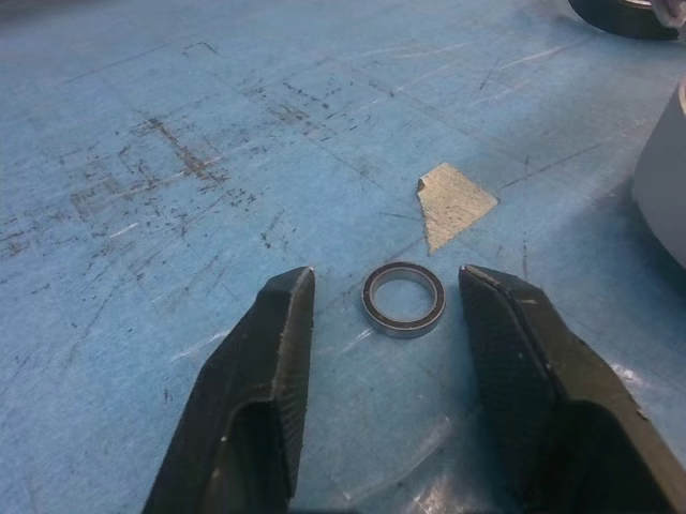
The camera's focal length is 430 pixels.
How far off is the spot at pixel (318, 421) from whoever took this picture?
8.8 cm
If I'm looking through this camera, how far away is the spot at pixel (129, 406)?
9.4 cm
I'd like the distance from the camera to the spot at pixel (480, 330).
9.7 cm
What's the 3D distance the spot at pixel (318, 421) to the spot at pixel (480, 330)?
4.2 cm
